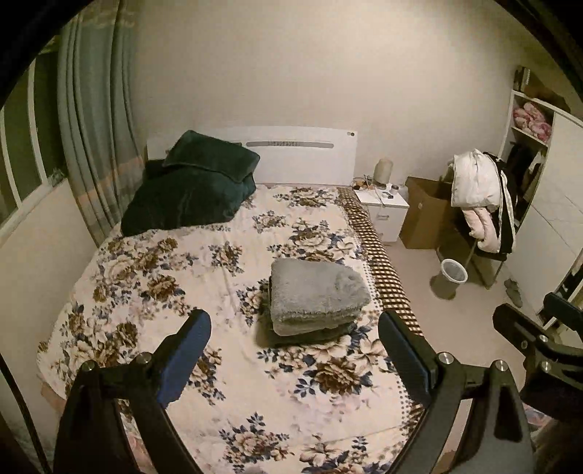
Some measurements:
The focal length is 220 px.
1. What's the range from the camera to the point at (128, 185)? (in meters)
1.47 m
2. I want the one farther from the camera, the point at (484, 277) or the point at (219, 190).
The point at (484, 277)
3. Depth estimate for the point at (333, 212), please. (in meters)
1.44 m
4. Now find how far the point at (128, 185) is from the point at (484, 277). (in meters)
3.44 m
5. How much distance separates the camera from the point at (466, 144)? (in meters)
1.59 m
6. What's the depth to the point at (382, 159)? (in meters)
1.75 m
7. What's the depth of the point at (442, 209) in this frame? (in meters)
1.63 m
